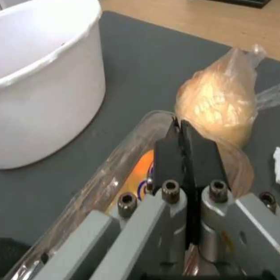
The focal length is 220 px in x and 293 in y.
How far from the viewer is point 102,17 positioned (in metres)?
0.547

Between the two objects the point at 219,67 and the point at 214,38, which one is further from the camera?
the point at 214,38

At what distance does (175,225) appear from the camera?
8.8 cm

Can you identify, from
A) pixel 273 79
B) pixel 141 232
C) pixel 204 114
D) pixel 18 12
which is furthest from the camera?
pixel 18 12

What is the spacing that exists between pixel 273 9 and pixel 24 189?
486 millimetres

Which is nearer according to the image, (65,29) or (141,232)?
(141,232)

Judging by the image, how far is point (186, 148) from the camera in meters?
0.119

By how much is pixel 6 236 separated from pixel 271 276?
23.5 centimetres

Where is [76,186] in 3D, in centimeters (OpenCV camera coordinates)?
(-6.6, 3.6, 23.7)

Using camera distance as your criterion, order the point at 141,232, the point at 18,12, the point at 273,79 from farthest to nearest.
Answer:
the point at 18,12, the point at 273,79, the point at 141,232

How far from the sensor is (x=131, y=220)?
0.074m

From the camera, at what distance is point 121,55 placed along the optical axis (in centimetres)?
40.6

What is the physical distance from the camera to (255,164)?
201 millimetres

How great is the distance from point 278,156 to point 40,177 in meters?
0.251

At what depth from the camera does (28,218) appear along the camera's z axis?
0.746 ft

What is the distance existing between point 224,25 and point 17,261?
1.392ft

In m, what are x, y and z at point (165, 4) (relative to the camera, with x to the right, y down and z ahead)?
(0.067, -0.259, 0.540)

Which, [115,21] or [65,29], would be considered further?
[115,21]

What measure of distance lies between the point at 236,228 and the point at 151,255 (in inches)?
1.25

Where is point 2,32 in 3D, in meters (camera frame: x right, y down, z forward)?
(-0.216, -0.129, 0.362)

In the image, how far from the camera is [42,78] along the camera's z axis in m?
0.222

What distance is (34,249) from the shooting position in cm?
20.4

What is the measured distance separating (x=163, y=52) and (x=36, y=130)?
0.762ft
